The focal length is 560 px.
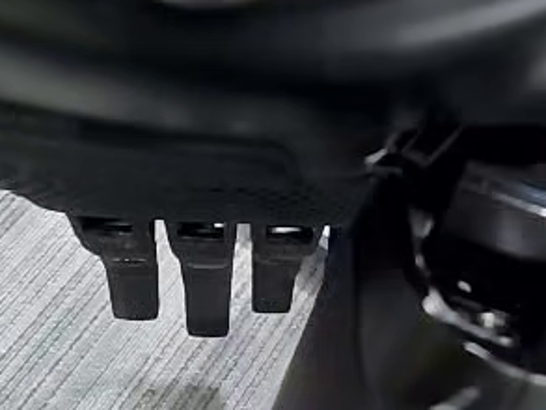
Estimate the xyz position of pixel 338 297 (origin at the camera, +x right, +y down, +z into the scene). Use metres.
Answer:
(0.009, 0.013, 0.077)

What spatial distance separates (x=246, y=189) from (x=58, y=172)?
2.3 cm

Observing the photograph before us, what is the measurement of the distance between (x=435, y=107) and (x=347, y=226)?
0.93 inches

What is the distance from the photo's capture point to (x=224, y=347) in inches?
24.11

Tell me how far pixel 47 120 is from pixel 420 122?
0.039m

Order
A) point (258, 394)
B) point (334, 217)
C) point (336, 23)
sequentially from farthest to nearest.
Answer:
point (258, 394) > point (334, 217) > point (336, 23)

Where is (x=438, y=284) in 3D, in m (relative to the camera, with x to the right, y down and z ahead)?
(0.020, 0.010, 0.068)

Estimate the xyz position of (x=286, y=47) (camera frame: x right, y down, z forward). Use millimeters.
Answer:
(1, -14, 57)

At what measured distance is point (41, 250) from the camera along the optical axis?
1.989 ft

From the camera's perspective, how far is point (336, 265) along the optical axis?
0.080 m

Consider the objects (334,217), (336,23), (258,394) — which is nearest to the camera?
(336,23)

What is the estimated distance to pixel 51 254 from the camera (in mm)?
607

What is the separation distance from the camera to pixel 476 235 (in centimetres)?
6.7

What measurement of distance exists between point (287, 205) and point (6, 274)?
1.913 ft

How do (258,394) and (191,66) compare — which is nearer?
(191,66)

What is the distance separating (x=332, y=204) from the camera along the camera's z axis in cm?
7.8

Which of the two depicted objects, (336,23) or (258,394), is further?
(258,394)

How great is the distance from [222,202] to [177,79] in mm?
26

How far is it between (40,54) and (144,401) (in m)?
0.570

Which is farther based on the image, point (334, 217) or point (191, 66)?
point (334, 217)

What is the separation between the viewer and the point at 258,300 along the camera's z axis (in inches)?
6.45

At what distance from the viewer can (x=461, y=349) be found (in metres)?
0.063

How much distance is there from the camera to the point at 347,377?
74mm
